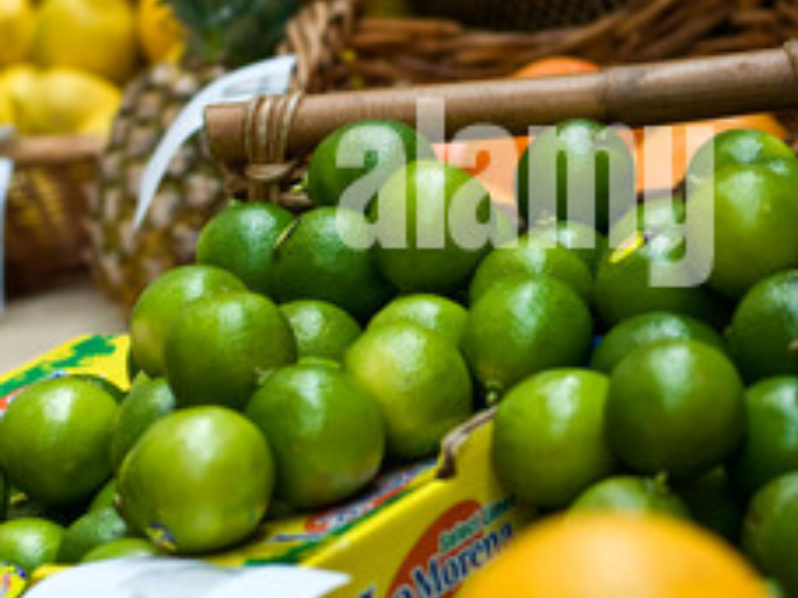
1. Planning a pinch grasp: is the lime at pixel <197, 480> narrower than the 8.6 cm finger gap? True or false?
true
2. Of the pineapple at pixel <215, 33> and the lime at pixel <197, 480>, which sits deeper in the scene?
the pineapple
